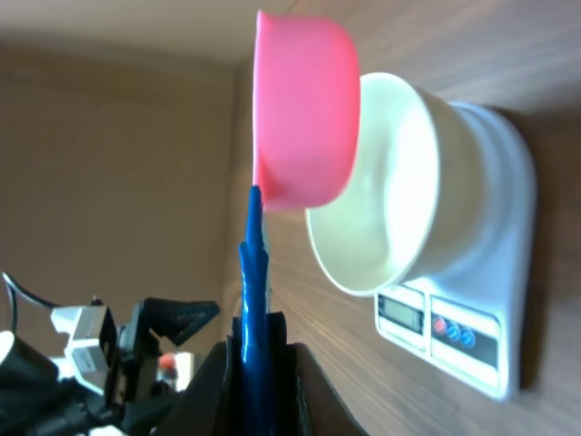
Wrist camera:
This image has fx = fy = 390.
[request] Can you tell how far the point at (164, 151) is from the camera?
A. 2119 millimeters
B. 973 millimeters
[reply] B. 973 millimeters
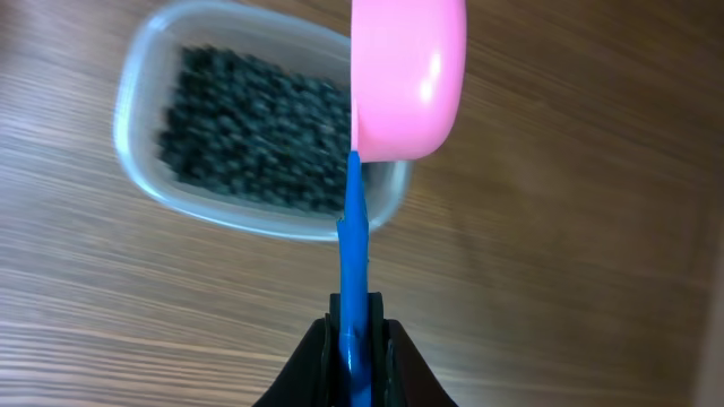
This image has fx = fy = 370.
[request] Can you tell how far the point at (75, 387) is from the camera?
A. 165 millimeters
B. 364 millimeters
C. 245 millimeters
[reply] C. 245 millimeters
